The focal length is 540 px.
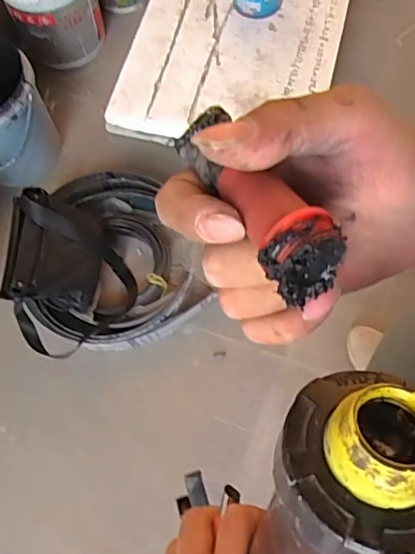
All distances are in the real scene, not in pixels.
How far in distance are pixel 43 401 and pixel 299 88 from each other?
1098 millimetres

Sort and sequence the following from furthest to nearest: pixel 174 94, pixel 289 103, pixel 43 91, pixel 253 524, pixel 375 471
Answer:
pixel 43 91 → pixel 174 94 → pixel 253 524 → pixel 289 103 → pixel 375 471

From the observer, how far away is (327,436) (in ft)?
0.59

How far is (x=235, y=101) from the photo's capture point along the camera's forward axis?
1448mm

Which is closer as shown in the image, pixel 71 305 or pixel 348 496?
pixel 348 496

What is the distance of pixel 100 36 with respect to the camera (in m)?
1.72

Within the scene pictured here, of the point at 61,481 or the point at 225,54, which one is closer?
the point at 61,481

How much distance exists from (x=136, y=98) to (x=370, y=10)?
778mm

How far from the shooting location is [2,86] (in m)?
1.28

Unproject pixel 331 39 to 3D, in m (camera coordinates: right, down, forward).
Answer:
(0.348, -0.667, 1.498)

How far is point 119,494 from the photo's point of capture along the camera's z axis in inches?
52.48

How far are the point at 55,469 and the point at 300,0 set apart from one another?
1447 millimetres

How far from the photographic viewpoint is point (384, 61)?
65.10 inches

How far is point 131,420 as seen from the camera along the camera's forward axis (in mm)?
1392

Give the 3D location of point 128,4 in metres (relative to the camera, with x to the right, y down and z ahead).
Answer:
(-0.262, -0.901, 1.741)

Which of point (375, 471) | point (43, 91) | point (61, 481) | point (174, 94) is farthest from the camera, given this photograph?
point (43, 91)

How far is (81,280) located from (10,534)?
2.088 ft

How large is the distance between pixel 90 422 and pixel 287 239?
1315 millimetres

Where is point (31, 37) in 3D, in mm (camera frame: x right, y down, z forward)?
(-533, -725, 1593)

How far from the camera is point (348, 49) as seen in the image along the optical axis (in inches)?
63.17

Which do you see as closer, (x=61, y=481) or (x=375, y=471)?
(x=375, y=471)

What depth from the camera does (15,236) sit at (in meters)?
1.36

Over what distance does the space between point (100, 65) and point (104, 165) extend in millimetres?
386
